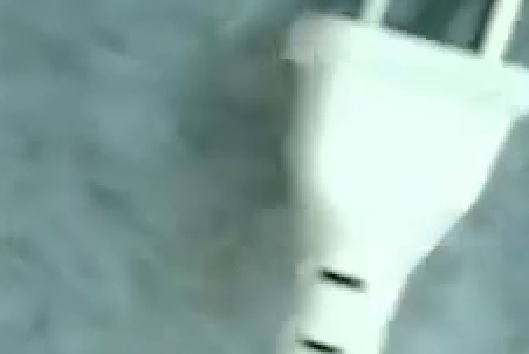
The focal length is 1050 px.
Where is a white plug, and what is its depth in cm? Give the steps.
Location: (403, 116)
Edges: (299, 87), (476, 197)
Apparent span = sqrt((476 - 299)^2 + (197 - 87)^2) = 208 px
Real span: about 2.2 cm
Distance from the camera = focal length * real span / apparent span = 1050 * 2.2 / 208 = 11.1 cm
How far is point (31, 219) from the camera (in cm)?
12.2
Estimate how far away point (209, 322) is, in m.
0.128
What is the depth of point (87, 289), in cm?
12.7
